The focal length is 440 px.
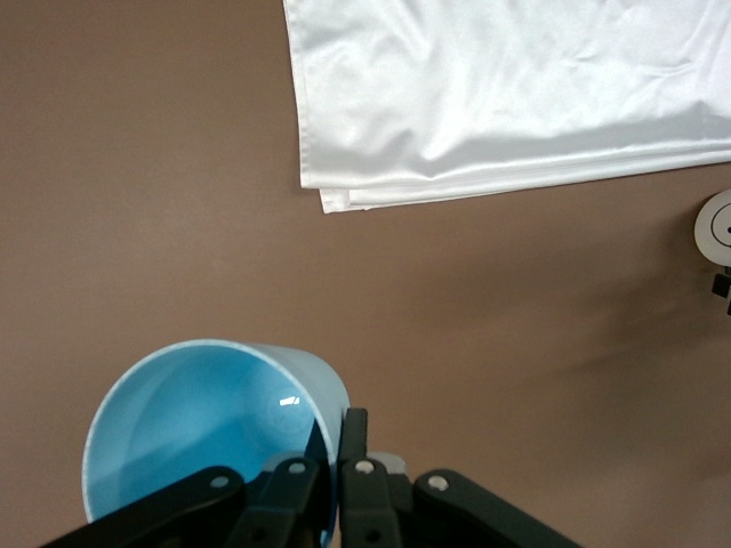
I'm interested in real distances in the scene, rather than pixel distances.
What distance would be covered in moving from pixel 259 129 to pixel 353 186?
12.1cm

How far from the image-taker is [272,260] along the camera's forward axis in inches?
19.99

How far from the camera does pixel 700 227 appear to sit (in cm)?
49.0

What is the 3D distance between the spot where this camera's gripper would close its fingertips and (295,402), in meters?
0.047

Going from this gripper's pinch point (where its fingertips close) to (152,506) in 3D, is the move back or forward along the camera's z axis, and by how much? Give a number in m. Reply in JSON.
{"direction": "back", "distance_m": 0.065}

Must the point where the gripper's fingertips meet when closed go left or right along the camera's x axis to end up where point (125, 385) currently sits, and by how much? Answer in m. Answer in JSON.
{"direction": "left", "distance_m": 0.068}

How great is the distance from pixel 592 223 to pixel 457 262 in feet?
0.518

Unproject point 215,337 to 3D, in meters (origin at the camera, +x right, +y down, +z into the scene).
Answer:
(-0.182, 0.069, 0.522)

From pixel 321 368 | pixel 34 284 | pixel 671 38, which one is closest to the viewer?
pixel 321 368

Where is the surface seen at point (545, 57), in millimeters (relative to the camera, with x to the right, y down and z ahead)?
(188, -237, 469)

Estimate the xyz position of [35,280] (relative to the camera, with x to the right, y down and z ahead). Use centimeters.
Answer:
(-38.9, 0.2, 51.2)

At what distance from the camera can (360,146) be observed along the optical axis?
1.571 feet

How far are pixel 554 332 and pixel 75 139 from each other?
1.925 feet

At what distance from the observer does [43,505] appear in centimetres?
55.7

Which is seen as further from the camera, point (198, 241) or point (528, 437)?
point (528, 437)

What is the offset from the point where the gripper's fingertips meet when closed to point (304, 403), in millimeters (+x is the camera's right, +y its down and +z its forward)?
(-20, -4, 41)

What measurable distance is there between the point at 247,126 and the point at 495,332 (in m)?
0.366

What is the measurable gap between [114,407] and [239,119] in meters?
0.408

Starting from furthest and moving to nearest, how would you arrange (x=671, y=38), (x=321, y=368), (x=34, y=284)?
(x=34, y=284)
(x=671, y=38)
(x=321, y=368)

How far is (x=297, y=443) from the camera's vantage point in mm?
203

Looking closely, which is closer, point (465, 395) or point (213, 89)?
point (213, 89)

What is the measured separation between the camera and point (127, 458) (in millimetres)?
148

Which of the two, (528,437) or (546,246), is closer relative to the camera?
(546,246)

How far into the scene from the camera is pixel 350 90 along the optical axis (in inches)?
18.66

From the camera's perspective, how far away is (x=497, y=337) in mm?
520

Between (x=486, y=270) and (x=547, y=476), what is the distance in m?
0.275

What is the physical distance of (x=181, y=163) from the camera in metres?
0.491
